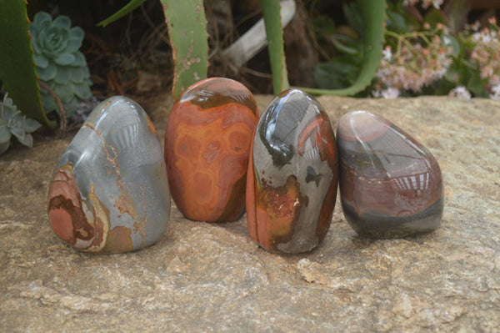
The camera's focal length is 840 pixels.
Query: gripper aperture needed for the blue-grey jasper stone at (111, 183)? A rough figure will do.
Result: 8 cm
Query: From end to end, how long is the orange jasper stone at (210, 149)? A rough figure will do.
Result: 11 cm
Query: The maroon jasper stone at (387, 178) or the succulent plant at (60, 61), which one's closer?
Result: The maroon jasper stone
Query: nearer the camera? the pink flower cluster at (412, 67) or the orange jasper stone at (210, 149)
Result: The orange jasper stone
